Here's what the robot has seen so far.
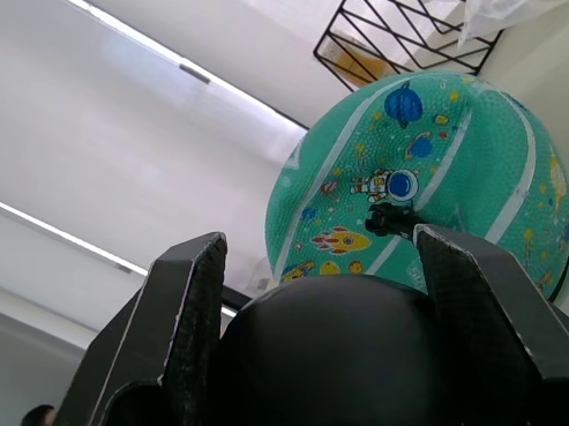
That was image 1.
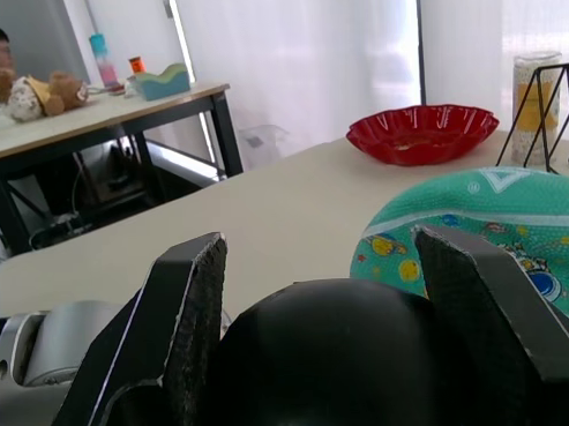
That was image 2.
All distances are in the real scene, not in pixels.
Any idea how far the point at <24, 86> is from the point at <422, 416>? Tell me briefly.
Just about 176.4 centimetres.
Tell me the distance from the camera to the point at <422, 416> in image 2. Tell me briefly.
The point at <422, 416> in image 2 sits about 6.5 centimetres away.
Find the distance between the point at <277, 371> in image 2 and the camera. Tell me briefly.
That's 6.9 centimetres.
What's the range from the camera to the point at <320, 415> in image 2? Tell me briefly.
Its depth is about 6.3 centimetres.
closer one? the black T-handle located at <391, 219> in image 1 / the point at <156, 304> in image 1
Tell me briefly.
Should be the point at <156, 304> in image 1.
